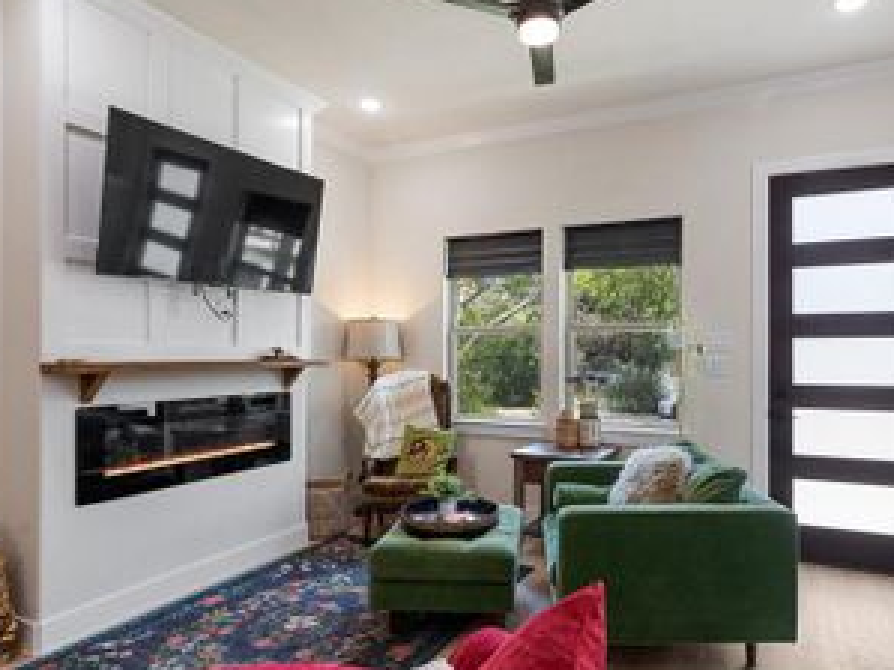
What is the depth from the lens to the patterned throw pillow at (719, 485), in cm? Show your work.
Opposite edges: (685, 483), (746, 483)
Physical size parallel to the image plane ≈ 24.4 cm
Apparent size = 746 - 685 = 61 px
Focal length ≈ 590 px
Distance from the camera = focal length · physical size / apparent size = 590 · 24.4 / 61 = 236.0 cm
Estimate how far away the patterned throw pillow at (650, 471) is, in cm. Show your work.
Opposite edges: (617, 475), (689, 475)
Physical size parallel to the image plane ≈ 31.4 cm
Apparent size = 689 - 617 = 72 px
Distance from the camera = focal length · physical size / apparent size = 590 · 31.4 / 72 = 257.3 cm
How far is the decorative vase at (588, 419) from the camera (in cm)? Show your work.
Opposite edges: (589, 397), (589, 447)
Physical size parallel to the image plane ≈ 32.3 cm
Apparent size = 447 - 397 = 50 px
Distance from the camera = focal length · physical size / apparent size = 590 · 32.3 / 50 = 381.1 cm
